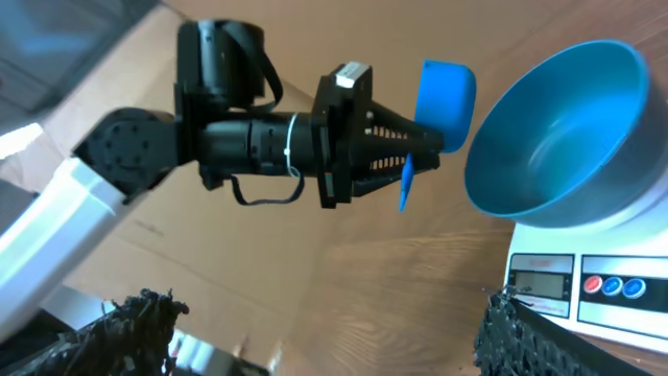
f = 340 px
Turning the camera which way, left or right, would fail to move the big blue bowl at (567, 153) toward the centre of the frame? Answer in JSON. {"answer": "left"}
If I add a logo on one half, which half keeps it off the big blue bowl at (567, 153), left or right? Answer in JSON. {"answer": "left"}
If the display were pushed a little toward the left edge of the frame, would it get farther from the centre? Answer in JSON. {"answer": "no"}
